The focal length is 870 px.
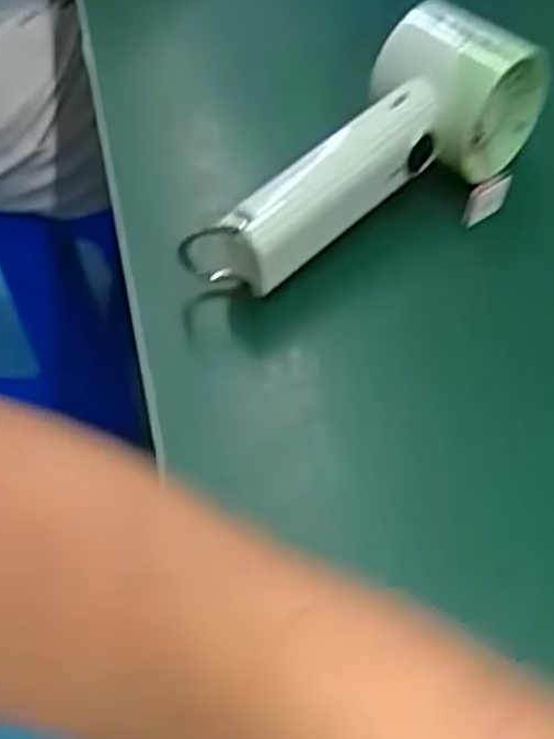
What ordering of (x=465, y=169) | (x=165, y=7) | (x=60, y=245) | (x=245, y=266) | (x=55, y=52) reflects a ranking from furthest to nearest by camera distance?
(x=60, y=245) → (x=55, y=52) → (x=165, y=7) → (x=465, y=169) → (x=245, y=266)

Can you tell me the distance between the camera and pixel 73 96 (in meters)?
0.776

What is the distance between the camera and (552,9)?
61.5cm

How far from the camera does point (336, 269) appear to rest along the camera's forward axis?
0.387 meters

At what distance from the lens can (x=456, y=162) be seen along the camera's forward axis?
1.360 feet

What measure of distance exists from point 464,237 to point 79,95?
480 mm

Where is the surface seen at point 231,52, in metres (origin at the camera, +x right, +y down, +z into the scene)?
(-0.037, -0.265, 0.744)

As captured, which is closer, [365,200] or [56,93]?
[365,200]

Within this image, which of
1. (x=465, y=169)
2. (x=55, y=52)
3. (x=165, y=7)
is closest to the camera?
(x=465, y=169)

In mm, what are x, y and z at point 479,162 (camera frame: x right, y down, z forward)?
(98, -100, 421)

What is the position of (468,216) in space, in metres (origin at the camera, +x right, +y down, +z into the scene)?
(0.090, -0.072, 0.405)

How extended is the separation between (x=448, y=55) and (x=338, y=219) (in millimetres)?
90

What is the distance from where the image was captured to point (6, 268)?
3.569 feet

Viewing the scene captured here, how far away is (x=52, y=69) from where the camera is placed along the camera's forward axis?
0.882m

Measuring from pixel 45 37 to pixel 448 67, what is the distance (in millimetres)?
581

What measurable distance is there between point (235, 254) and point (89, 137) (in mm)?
471

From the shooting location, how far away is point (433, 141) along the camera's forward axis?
39.7 cm

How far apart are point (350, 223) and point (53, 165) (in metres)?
0.520

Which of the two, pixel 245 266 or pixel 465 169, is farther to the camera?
pixel 465 169

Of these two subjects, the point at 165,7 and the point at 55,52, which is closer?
the point at 165,7

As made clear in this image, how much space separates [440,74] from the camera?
38.1cm

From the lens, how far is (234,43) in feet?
2.419

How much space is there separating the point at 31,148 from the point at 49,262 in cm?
27.3
